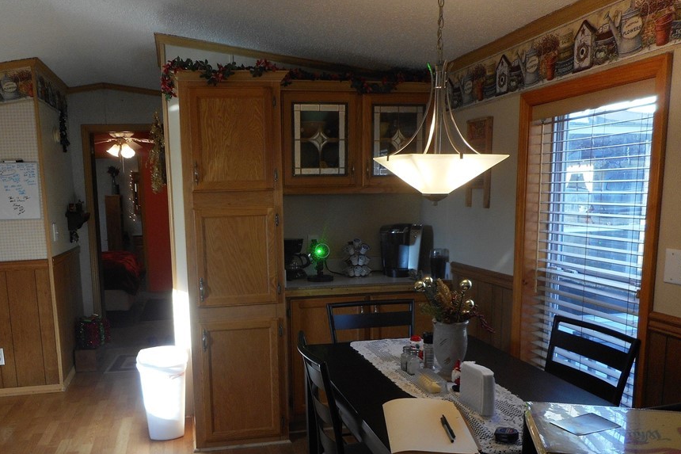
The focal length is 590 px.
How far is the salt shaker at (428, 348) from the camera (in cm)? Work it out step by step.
Edge pixels: (427, 331), (429, 368)
Actual span ≈ 14.2 cm
Apparent span = √((429 − 427)² + (368 − 331)²) = 37 px
Distance = focal length × actual span / apparent span = 590 × 14.2 / 37 = 226.4 cm
